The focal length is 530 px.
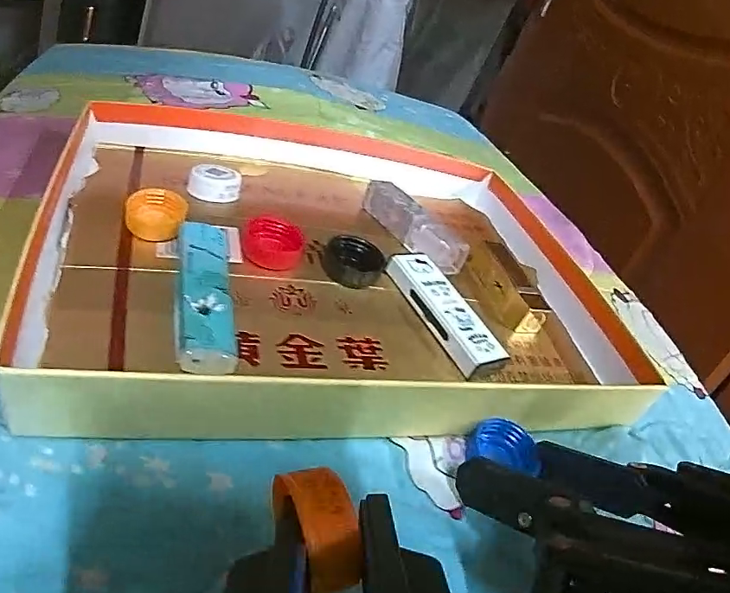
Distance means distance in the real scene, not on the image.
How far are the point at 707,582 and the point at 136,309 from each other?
0.696 ft

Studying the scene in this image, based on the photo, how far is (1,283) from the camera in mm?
190

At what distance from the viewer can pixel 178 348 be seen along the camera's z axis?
7.39 inches

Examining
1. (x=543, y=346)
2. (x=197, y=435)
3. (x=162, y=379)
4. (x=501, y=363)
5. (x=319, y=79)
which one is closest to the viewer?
(x=162, y=379)

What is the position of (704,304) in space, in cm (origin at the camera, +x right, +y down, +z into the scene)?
(45.0, -0.5, 60.3)

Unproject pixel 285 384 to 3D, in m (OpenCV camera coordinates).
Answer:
(-0.024, 0.027, 0.160)

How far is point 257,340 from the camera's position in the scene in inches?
8.46

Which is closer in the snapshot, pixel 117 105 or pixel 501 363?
pixel 501 363

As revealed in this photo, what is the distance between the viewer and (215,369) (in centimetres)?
19.1

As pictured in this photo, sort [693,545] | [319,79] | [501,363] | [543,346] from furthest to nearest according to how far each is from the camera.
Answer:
[319,79] → [543,346] → [501,363] → [693,545]

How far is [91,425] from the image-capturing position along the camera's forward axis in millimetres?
148

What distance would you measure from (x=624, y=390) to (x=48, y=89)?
47.7 centimetres

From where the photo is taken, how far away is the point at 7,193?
239mm

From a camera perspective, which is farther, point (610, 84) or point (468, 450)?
point (610, 84)

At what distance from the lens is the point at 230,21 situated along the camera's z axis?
5.993 feet

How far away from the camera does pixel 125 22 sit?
1.409 meters

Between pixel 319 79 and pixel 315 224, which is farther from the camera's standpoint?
pixel 319 79

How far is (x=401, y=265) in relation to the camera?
10.78 inches

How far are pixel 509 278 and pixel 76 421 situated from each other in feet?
0.773

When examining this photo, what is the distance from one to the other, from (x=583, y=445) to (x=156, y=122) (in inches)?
12.14

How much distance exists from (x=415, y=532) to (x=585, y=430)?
0.398ft

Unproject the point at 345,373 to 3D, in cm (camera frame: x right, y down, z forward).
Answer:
(-0.8, 3.2, 21.9)

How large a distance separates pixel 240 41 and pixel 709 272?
73.62 inches
